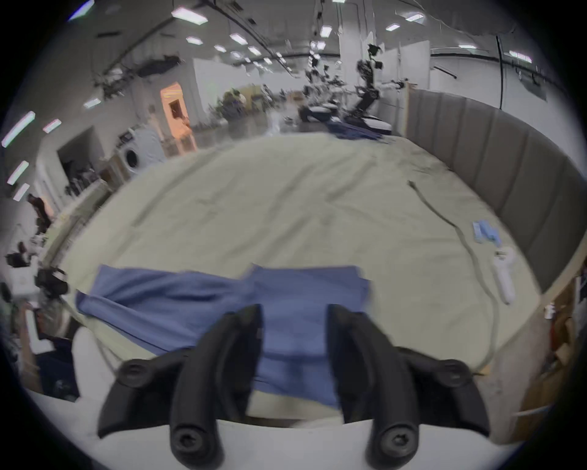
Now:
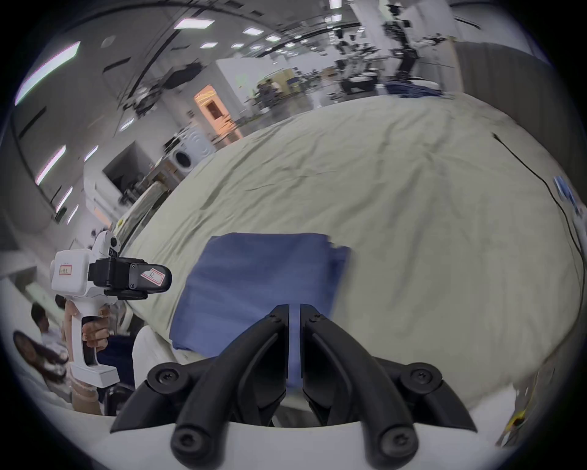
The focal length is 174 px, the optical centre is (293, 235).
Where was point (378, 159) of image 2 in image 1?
[276, 205]
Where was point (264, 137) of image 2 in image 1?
[202, 159]
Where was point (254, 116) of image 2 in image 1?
[211, 126]
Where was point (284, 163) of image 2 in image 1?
[204, 194]
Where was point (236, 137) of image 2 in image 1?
[189, 144]
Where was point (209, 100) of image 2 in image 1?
[175, 99]
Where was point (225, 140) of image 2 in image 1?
[178, 144]
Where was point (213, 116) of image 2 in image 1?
[173, 116]
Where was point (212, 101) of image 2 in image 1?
[177, 100]
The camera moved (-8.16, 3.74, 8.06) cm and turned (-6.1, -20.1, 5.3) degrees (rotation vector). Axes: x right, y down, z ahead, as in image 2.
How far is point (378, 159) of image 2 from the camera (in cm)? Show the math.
In image 1: (276, 205)
Lens distortion: too large to triangulate
Estimated depth: about 30.5 cm
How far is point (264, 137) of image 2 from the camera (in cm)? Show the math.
In image 1: (202, 159)
Lens distortion: too large to triangulate
Estimated depth: about 76.7 cm
